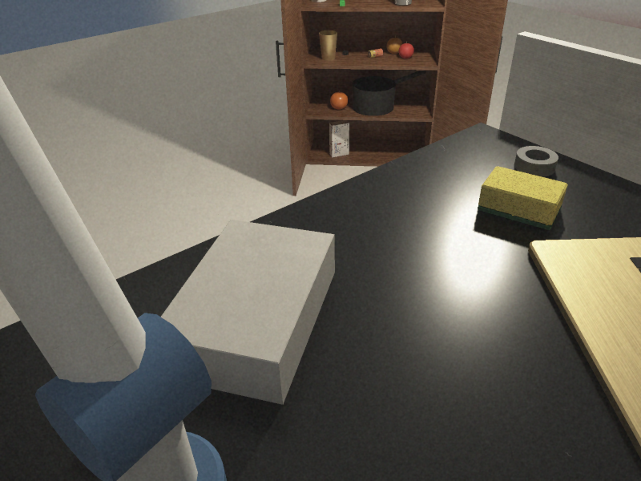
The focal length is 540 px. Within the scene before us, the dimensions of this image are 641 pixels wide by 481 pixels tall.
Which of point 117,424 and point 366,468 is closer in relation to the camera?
point 117,424

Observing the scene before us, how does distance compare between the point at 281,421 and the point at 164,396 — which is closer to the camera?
the point at 164,396

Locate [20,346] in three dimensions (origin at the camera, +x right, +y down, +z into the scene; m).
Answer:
(-0.279, 0.099, 0.497)

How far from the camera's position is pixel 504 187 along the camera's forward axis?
63.3 centimetres

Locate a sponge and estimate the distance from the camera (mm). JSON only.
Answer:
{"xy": [522, 197], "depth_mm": 620}

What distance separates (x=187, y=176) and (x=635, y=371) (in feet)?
7.616

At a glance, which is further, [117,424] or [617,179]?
[617,179]

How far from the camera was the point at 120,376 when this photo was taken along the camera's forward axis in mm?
270

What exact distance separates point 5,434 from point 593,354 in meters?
0.487

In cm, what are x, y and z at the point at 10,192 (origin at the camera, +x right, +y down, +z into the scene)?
(-13.6, -2.1, 23.5)

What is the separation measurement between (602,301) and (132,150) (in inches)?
104.04

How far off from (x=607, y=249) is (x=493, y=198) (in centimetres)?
13.6

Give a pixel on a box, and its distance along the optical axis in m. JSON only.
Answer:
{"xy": [255, 305], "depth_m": 0.459}

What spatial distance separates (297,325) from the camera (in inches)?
17.63

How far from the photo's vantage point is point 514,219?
640mm

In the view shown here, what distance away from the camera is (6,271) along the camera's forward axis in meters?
0.243

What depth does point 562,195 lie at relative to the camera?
62.0 cm

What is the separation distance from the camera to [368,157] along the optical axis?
8.613 ft

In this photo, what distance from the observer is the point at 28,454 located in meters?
0.408
